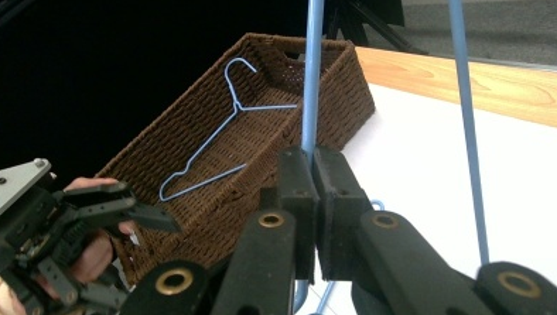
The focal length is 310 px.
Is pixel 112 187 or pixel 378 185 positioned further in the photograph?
pixel 378 185

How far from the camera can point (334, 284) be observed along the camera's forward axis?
1.107 ft

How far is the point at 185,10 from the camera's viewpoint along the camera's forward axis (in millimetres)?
952

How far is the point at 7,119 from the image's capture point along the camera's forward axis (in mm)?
823

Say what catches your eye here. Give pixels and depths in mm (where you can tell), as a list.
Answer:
- brown wicker basket (214, 214): 349 mm
- thin blue wire hanger (313, 72)

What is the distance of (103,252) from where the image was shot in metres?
0.261

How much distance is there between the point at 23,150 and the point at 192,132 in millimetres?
636

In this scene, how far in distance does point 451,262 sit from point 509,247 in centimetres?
5.1

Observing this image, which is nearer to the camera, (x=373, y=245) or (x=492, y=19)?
(x=373, y=245)

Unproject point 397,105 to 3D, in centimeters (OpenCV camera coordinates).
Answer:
(17.4, -7.6, 44.5)

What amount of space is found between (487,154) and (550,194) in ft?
0.226

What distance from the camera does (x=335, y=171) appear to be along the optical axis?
90 mm

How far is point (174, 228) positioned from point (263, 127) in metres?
0.334

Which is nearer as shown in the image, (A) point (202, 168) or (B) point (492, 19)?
(A) point (202, 168)

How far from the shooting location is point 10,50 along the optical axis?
77.8 centimetres

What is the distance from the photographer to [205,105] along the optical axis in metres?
0.575

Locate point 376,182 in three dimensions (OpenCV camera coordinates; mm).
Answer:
(124, 32, 387)

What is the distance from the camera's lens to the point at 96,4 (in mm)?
831
